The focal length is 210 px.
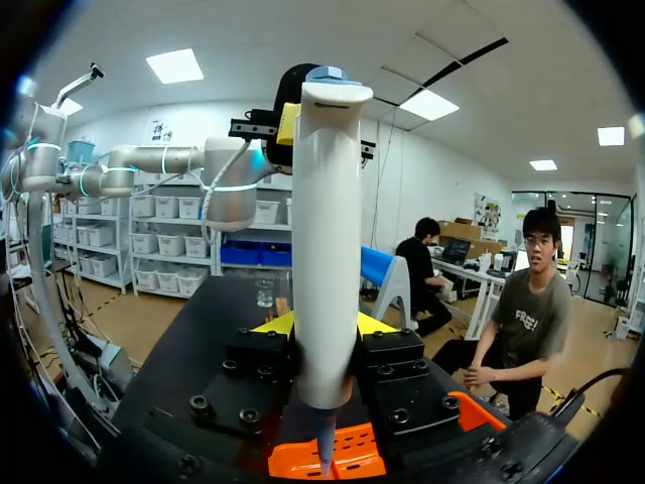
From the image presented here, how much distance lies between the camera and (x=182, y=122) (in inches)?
84.34

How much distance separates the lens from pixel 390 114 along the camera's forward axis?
8.518ft

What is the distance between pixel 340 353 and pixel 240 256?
214.0 centimetres

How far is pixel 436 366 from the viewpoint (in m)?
0.399

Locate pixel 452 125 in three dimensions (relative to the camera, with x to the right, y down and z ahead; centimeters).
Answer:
(187.9, -165.8, 247.0)

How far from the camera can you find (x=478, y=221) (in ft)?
12.114

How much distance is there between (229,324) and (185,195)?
7.654ft

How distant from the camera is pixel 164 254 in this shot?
1.873 meters

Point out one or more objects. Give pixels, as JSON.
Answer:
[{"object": "bin", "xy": [359, 454]}]

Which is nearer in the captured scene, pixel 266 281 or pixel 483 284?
pixel 266 281

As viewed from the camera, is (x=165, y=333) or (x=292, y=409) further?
(x=165, y=333)

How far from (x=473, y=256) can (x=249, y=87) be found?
152.71 inches

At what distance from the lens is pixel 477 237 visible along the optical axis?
130.72 inches

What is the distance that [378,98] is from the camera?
220.5cm

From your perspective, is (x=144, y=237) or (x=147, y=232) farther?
(x=147, y=232)

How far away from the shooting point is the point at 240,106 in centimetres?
233.5

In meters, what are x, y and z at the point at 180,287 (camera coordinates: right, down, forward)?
(-1.608, 0.570, 1.902)

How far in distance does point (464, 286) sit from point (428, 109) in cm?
261.7
